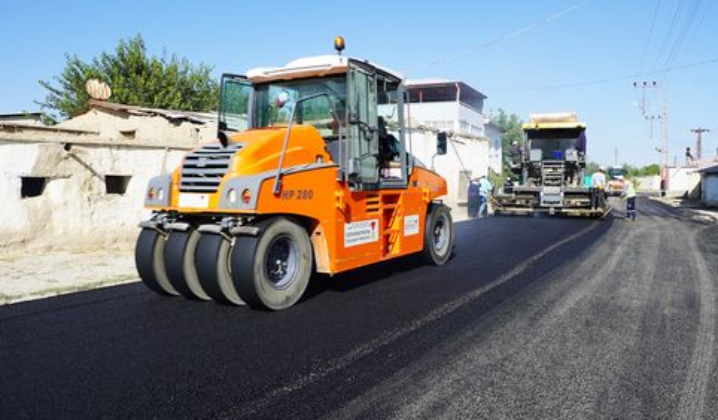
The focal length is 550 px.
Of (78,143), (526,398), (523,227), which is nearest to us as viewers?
(526,398)

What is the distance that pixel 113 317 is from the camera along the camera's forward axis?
5412 mm

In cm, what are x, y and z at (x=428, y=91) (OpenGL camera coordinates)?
(610, 1038, -4784)

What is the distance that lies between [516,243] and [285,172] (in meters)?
6.65

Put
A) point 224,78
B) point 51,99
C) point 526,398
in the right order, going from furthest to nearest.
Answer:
point 51,99, point 224,78, point 526,398

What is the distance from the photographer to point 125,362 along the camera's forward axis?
163 inches

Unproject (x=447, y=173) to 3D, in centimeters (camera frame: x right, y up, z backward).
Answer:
(465, 191, -2847)

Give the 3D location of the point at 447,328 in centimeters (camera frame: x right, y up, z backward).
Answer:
(79, -105, -482)

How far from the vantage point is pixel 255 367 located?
13.0ft

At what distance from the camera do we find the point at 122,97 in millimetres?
29779

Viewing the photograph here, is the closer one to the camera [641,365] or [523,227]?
[641,365]

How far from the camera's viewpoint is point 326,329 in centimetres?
488

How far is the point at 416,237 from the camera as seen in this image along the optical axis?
785 cm

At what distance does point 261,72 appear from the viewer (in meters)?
6.88

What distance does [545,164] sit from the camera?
18574 mm

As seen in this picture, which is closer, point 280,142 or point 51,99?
point 280,142

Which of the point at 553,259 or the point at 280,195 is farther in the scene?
the point at 553,259

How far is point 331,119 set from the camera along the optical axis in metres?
6.48

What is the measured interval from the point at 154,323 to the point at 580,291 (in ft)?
15.2

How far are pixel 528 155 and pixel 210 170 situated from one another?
49.2 ft

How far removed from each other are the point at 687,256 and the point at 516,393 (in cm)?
763

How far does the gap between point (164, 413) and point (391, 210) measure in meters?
4.46

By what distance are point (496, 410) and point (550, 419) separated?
302 mm
